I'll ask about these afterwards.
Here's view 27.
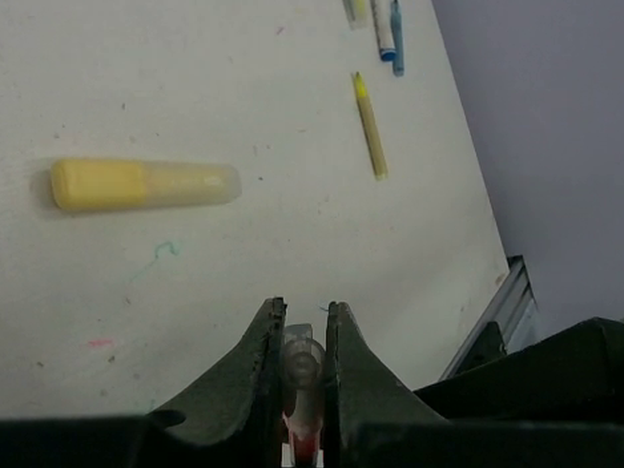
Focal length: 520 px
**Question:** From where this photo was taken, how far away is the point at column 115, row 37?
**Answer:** 29.2 cm

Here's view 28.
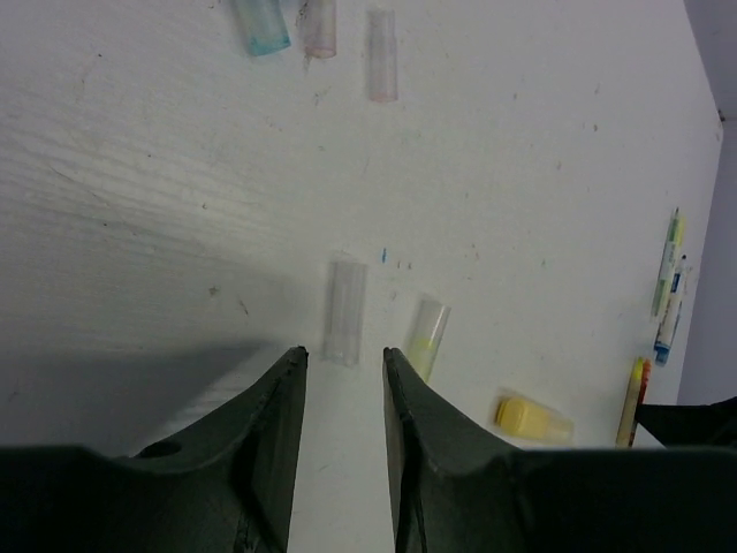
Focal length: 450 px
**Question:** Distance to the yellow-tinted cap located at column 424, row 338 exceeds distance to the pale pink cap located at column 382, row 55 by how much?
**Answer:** 4.2 cm

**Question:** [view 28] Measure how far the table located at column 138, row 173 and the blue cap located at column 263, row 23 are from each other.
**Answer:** 6.0 cm

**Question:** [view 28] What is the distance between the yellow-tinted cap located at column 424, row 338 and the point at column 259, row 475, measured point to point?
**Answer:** 15.3 cm

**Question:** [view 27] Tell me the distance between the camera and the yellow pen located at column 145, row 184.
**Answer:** 27.1 cm

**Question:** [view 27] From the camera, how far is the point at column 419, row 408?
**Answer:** 7.6 cm

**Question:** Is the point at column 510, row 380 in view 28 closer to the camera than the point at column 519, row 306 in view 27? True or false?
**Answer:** true

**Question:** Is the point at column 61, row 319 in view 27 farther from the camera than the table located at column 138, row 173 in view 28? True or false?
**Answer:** true

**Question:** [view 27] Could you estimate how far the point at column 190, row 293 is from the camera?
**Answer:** 30.3 cm

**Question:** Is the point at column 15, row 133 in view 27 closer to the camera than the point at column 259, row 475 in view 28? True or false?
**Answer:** false

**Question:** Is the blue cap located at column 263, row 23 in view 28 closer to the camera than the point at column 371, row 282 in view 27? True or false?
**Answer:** true

